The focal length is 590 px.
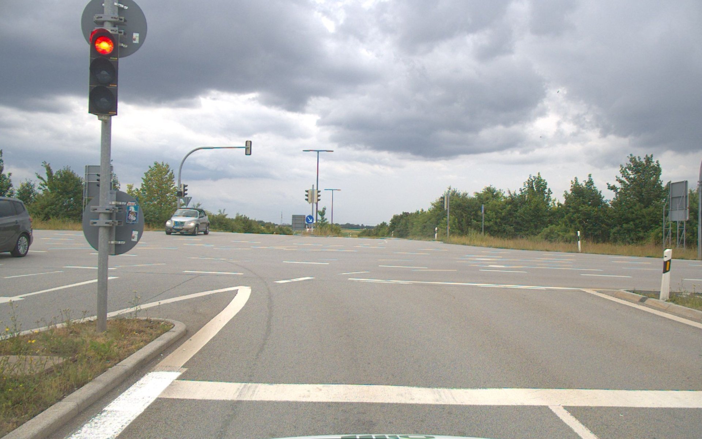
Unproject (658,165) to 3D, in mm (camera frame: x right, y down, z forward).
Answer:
(22033, -3515, 43125)

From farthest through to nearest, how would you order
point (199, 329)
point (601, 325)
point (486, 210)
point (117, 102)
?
1. point (486, 210)
2. point (601, 325)
3. point (199, 329)
4. point (117, 102)

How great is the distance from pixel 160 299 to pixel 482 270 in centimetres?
1017

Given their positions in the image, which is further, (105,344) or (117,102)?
(117,102)

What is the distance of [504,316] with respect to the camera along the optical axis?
370 inches

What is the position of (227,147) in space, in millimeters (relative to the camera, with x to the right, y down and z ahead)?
(-9578, -4824, 43943)

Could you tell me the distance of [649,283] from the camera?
15.4 metres

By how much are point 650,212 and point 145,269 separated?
36.4 metres

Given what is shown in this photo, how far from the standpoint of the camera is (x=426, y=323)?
28.4 feet

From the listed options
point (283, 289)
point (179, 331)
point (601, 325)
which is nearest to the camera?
point (179, 331)

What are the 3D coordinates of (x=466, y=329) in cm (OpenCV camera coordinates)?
(154, 151, 824)

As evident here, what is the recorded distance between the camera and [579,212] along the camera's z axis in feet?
145

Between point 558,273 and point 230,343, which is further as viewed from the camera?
point 558,273

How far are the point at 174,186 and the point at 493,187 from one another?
27088 mm

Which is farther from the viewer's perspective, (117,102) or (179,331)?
(179,331)

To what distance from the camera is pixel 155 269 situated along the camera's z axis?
583 inches

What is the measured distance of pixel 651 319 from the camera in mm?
9384

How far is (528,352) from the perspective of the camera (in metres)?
6.89

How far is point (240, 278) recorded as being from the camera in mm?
13330

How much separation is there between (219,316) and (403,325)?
2.68 metres

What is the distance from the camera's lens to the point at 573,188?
150 feet

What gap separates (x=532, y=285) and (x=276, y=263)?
24.2 feet

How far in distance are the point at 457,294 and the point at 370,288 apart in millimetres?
1825
